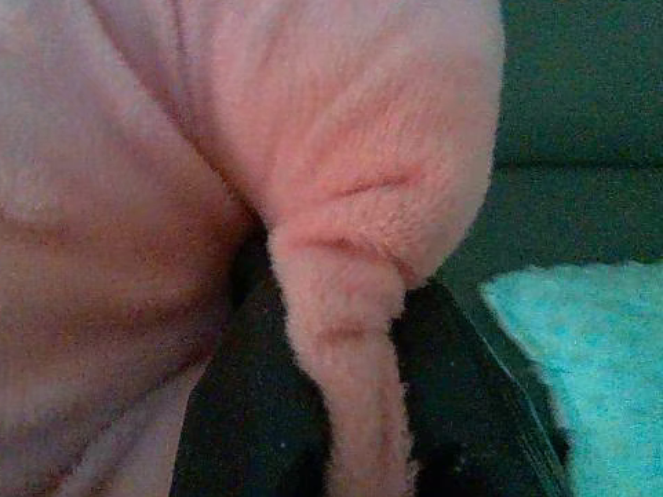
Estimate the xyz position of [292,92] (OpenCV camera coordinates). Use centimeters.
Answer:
(-0.5, -2.1, 7.4)

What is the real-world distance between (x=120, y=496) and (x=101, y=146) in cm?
5.1

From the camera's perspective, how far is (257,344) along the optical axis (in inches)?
2.47

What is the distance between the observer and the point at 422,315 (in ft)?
0.217

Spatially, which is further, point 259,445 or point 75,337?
point 75,337

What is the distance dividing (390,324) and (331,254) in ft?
0.035

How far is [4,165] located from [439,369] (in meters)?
0.060

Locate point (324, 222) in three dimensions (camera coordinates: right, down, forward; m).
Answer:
(-0.001, -0.003, 0.066)

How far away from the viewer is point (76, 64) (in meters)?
0.078

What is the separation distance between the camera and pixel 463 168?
66 mm

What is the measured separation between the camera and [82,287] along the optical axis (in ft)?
0.253

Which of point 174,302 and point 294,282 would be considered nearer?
point 294,282

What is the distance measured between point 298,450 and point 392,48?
0.048m

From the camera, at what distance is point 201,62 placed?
0.080 meters

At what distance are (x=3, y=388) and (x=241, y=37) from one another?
58 mm

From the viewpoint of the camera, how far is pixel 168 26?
0.263 ft

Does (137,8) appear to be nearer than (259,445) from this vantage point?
No

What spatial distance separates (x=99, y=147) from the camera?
0.078 metres

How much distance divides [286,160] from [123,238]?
0.090 feet

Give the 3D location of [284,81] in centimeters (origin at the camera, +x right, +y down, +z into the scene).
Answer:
(-0.6, -2.3, 7.4)

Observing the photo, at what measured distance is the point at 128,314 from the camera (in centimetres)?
8.4
